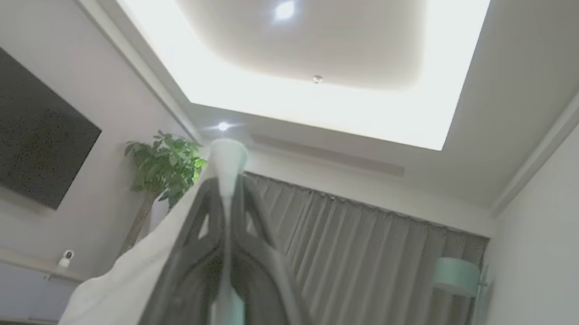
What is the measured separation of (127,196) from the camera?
11.171ft

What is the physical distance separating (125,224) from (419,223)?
272.1 centimetres

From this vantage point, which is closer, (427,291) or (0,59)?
(0,59)

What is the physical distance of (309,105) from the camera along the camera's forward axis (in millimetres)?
3238

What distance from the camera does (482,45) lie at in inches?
79.92

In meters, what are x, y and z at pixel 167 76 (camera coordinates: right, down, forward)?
(-1.104, -0.780, 3.341)

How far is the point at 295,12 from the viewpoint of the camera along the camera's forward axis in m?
2.342

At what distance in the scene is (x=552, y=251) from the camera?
79.39 inches

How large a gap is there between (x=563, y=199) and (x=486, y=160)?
0.929m

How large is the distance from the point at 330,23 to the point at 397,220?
2.078 meters

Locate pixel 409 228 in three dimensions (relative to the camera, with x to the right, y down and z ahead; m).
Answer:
(1.066, 0.599, 3.683)

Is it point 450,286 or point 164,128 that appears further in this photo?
point 164,128

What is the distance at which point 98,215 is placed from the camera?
310.1 centimetres

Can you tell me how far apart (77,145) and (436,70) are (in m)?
2.483

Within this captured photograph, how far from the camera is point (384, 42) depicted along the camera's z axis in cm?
232.4

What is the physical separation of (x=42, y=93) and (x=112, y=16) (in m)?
0.814

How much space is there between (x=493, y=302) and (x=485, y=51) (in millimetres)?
1723

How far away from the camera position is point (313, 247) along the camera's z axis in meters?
3.699

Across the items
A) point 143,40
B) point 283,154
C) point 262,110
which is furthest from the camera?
point 283,154

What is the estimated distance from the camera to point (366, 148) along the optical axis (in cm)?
348.8

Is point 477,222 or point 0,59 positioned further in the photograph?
point 477,222

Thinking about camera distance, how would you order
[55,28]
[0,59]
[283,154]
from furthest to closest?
[283,154]
[55,28]
[0,59]

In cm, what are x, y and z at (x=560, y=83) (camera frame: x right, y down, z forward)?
(131.1, -39.0, 207.2)
